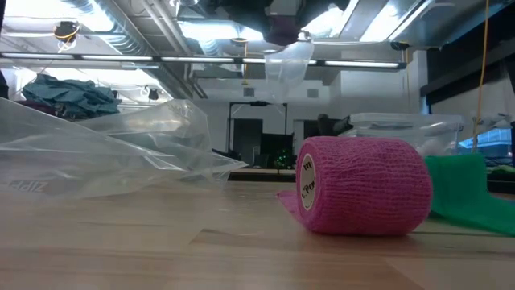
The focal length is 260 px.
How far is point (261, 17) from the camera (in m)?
0.482
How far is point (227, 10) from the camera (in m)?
0.481
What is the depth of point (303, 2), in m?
0.504
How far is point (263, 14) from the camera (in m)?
0.483
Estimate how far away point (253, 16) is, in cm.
46.5
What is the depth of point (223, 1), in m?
0.447
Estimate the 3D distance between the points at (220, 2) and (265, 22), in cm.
8.9
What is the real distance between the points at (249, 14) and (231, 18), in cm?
5.4
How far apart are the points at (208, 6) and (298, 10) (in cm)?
17.7
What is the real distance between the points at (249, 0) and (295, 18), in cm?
15.6
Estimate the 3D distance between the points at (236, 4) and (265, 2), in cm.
10.4
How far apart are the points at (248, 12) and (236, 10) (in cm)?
4.4
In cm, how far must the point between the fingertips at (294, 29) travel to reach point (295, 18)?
2.0
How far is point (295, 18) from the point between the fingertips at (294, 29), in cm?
2.1
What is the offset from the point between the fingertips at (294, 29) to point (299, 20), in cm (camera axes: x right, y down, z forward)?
0.9, -1.0, -1.8
